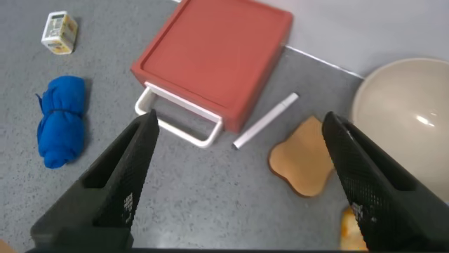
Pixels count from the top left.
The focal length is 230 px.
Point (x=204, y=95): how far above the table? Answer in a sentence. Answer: Point (x=204, y=95) is 3.0in above the table.
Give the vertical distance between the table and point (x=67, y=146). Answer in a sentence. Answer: Measured up from the table, point (x=67, y=146) is at 1.8in.
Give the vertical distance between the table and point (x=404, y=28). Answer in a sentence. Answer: Point (x=404, y=28) is 4.5in above the table.
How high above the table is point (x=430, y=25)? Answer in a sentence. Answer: Measured up from the table, point (x=430, y=25) is at 5.1in.
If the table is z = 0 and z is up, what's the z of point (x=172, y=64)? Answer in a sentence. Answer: Relative to the table, the height of point (x=172, y=64) is 2.9in.
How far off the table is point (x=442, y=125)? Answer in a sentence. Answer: Measured up from the table, point (x=442, y=125) is at 1.4in.
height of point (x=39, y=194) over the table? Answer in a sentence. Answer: Measured up from the table, point (x=39, y=194) is at 0.0in.
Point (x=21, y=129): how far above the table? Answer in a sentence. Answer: Point (x=21, y=129) is 0.0in above the table.
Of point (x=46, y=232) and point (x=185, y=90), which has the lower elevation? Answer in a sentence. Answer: The one that's lower is point (x=185, y=90).
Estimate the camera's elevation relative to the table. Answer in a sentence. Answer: The lens's height over the table is 15.1in.
